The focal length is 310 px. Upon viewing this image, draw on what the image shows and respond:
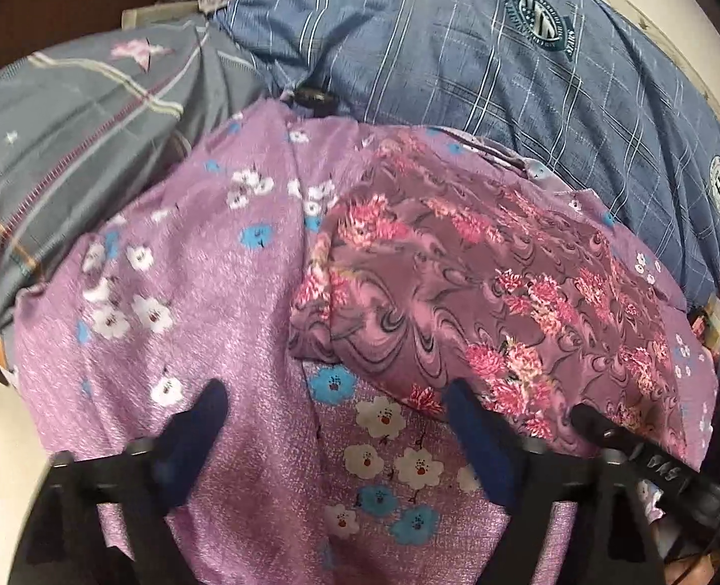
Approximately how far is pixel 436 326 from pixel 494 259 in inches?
3.27

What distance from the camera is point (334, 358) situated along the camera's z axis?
0.16 m

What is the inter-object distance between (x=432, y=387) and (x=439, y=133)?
0.37 metres

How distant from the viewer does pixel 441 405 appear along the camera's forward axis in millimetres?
146

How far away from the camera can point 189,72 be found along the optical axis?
25.6 centimetres

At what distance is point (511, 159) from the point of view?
14.17 inches

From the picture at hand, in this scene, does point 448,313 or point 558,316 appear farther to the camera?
point 558,316

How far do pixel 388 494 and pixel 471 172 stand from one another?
322mm

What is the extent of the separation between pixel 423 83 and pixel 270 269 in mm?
367

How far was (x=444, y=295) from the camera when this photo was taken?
17.3 cm

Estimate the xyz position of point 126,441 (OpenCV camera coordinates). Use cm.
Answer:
(-10.8, 7.0, 10.2)

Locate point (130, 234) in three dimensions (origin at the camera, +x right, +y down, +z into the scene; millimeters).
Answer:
(-155, -41, 166)

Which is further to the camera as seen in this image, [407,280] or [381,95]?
[381,95]

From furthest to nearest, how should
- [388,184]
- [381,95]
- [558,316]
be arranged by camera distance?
[381,95] > [388,184] > [558,316]

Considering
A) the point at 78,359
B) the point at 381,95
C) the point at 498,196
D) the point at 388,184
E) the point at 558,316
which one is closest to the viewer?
the point at 78,359

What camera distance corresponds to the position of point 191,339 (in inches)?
5.92

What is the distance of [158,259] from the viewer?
16.6 cm

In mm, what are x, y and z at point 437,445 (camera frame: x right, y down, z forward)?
(42, 81, 148)

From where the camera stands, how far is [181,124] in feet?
0.79

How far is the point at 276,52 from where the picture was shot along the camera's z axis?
13.76 inches

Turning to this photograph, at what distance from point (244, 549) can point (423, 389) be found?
118 millimetres

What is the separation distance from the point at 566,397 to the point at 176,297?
0.836 ft

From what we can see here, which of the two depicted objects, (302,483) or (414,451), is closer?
(302,483)
